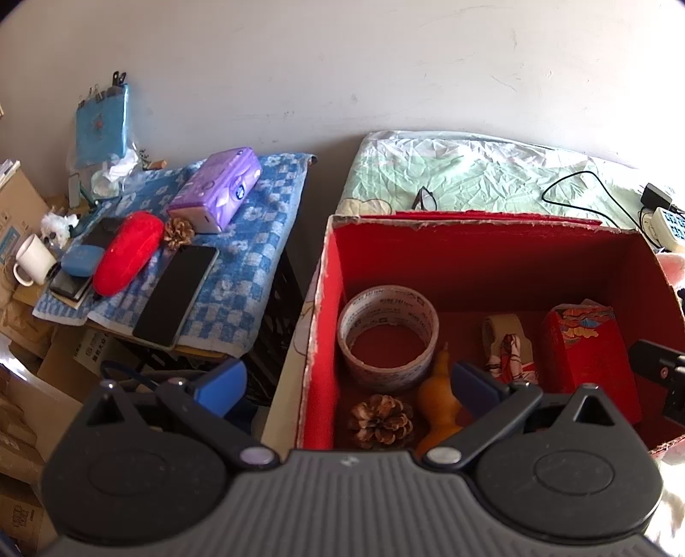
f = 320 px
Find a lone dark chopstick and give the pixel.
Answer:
I can't spot any lone dark chopstick.
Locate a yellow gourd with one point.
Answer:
<441, 399>
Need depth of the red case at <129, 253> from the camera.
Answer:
I'd estimate 38.4 cm.
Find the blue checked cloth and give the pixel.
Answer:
<257, 257>
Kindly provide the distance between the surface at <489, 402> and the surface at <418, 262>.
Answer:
Somewhere around 17.4 cm.
